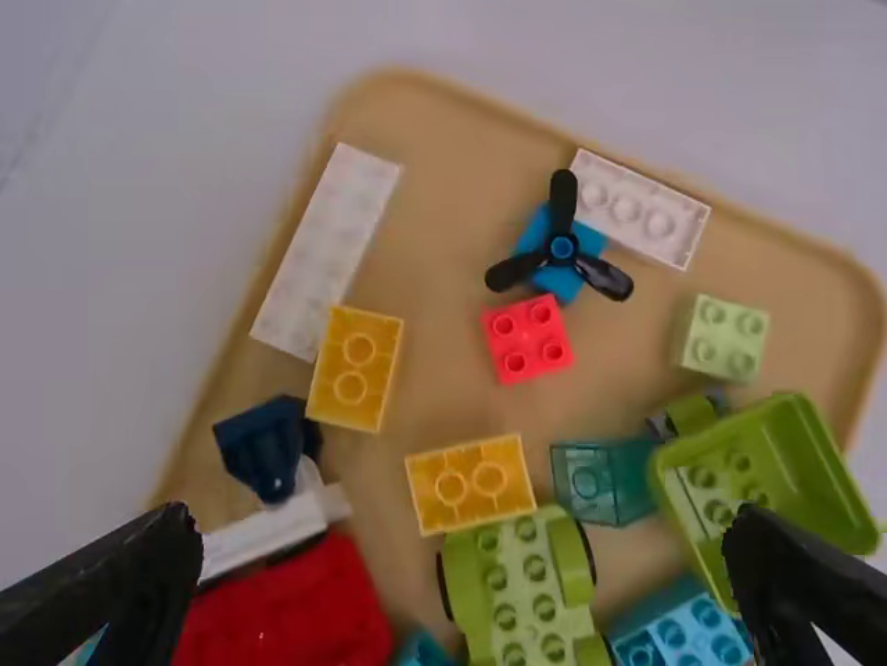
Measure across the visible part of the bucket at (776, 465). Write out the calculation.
Physical size ≈ 6.6 cm
Edges: (683, 536), (846, 463)
Apparent size = sqrt((846 - 683)^2 + (536 - 463)^2) = 179 px
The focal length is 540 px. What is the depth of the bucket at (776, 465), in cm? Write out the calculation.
Depth = focal length * physical size / apparent size = 540 * 6.6 / 179 = 19.9 cm
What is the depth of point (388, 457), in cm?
24.4
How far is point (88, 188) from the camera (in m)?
0.256
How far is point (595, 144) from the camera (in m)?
0.251
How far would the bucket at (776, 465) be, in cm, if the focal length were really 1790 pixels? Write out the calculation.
Depth = focal length * physical size / apparent size = 1790 * 6.6 / 179 = 66.0 cm
